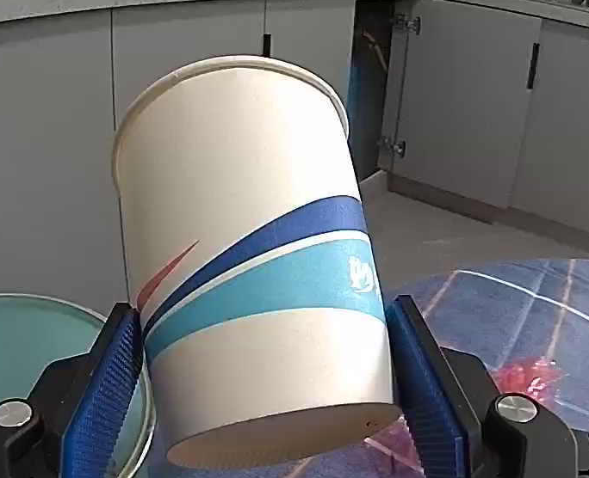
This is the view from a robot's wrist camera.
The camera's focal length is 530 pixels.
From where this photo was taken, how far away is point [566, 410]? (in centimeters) 28.0cm.
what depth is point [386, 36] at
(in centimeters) 180.4cm.
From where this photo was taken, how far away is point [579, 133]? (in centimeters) 151.4cm.
